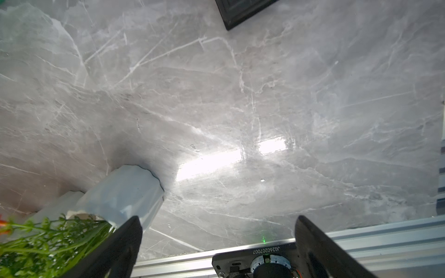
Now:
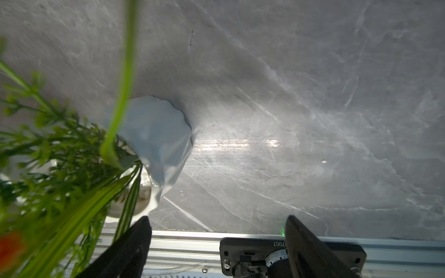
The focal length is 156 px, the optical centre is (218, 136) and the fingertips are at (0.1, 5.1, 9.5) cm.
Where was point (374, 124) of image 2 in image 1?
[287, 145]
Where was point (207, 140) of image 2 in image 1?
[172, 184]
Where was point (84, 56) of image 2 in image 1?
[77, 150]
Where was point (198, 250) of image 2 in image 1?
[198, 268]
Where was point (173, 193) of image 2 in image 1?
[163, 227]
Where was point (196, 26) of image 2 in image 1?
[138, 116]
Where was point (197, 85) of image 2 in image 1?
[152, 150]
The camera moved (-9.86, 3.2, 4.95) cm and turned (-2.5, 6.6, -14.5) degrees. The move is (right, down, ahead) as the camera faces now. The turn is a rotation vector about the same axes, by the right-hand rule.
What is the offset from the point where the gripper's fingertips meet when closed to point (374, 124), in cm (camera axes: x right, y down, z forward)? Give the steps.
Same point in image 1: (287, 145)
Lens distortion: small
Corrected for the turn = (287, 145) rotated by (2.5, -6.6, 14.5) degrees = (263, 152)
Disparity in x = 263 − 374 = -111 px
Pixels from centre = 263 − 218 = 45 px
Depth = (focal length × move right − pixels from centre × move ahead) / disparity = (156 × (-9.86) − 45 × 4.95) / (-111) = (-1538.16 − 222.75) / (-111) = -1760.91 / (-111) = 15.9 cm
Right of the camera ≈ 16.0 cm
Down from the camera ≈ -1.1 cm
Offset = (right, down, depth) − fingertips = (16.0, -1.1, 15.9) − (0.1, 5.1, 9.5) = (15.9, -6.2, 6.4) cm
If I closed now, would that point be between the fingertips? no
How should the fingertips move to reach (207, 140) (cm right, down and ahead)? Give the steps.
Same point in image 1: (172, 184)
Lens distortion: small
Corrected for the turn = (172, 184) rotated by (2.5, -6.6, 14.5) degrees = (142, 163)
Disparity in x = 142 − 207 = -65 px
Pixels from centre = 142 − 218 = -76 px
Depth = (focal length × move right − pixels from centre × move ahead) / disparity = (156 × (-9.86) − (-76) × 4.95) / (-65) = (-1538.16 − (-376.2)) / (-65) = -1161.96 / (-65) = 17.9 cm
Right of the camera = (x − centre x) × depth / focal length = (207 − 218) × 17.9 / 156 = -1.3 cm
Down from the camera = (y − centre y) × depth / focal length = (140 − 136) × 17.9 / 156 = 0.5 cm
Offset = (right, down, depth) − fingertips = (-1.3, 0.5, 17.9) − (0.1, 5.1, 9.5) = (-1.4, -4.6, 8.4) cm
If I closed now, would that point be between the fingertips? no
